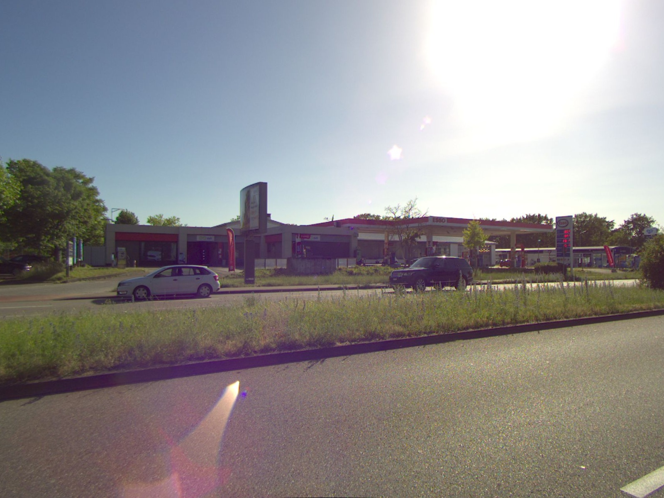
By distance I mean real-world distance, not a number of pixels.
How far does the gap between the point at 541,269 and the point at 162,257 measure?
1534 inches

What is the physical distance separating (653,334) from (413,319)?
448 cm

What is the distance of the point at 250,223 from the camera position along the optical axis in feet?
81.1

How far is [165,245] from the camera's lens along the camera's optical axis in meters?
45.9

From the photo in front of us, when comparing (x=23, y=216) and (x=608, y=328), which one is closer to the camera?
(x=608, y=328)

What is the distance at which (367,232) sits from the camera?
236ft

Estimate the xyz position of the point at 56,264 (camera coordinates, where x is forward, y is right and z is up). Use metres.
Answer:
(27.36, -18.44, -1.02)

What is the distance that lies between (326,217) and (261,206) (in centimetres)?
2914

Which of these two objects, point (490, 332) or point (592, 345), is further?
point (490, 332)

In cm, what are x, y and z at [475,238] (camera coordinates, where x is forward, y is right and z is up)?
(3671, 1293, 94)

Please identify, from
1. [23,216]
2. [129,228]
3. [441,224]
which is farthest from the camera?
[441,224]

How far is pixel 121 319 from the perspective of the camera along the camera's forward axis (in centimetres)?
661

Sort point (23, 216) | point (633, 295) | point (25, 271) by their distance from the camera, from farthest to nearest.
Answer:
point (23, 216) > point (25, 271) > point (633, 295)

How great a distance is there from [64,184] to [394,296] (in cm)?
3259

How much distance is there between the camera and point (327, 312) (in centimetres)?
723

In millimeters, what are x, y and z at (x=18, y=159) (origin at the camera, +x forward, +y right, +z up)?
(40719, -31279, 8576)

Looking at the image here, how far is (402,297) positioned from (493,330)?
2.03 metres

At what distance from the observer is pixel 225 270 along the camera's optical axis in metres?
18.9

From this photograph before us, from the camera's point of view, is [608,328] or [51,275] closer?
[608,328]

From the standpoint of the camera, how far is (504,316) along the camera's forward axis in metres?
8.27

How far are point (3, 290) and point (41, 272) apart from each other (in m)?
8.39

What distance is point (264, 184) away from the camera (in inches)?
938

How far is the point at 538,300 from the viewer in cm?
995
